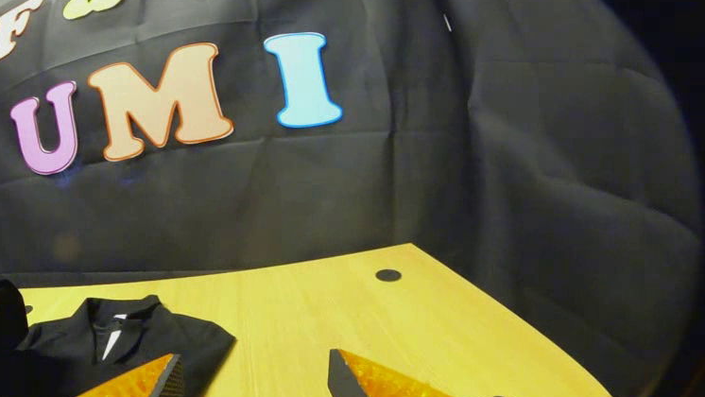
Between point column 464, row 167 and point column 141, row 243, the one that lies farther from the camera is point column 464, row 167.
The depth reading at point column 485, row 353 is 36.4 centimeters.
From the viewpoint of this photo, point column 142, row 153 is 67.0 centimeters away.
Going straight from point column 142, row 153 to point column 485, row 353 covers 88.2 centimeters.
